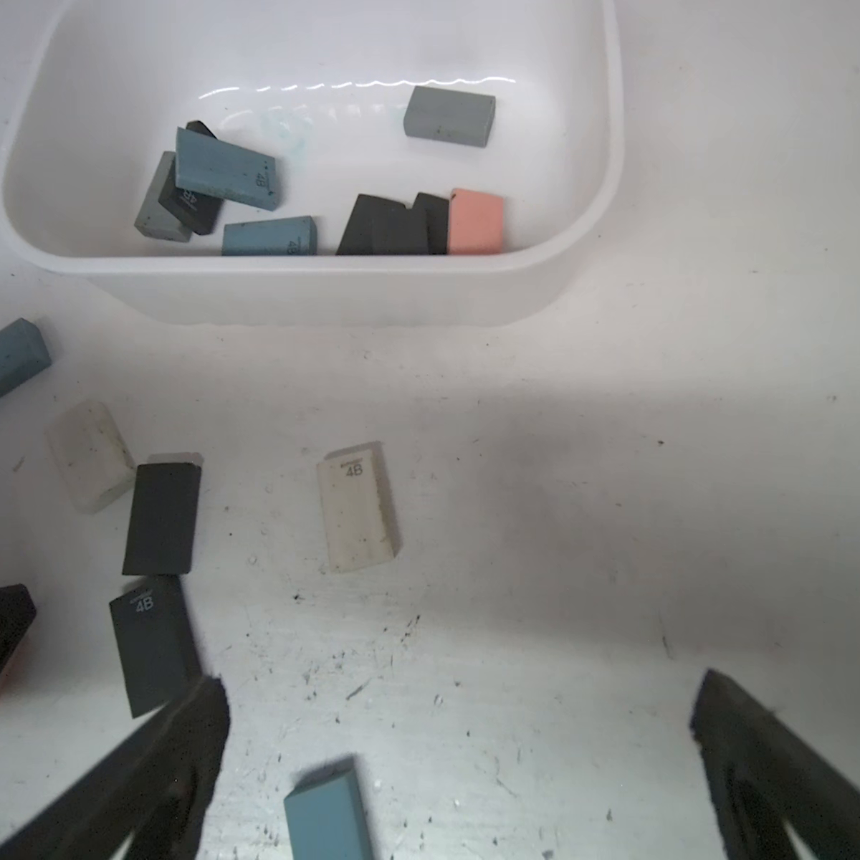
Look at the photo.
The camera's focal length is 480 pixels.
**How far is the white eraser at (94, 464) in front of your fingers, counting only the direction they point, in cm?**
12.2 cm.

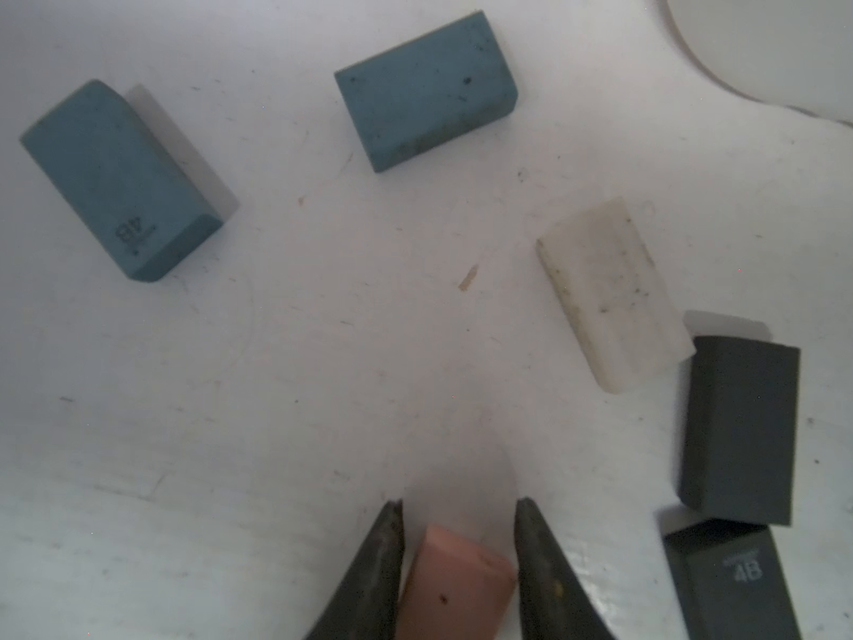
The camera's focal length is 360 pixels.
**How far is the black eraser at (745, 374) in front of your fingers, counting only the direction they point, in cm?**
1.4 cm.

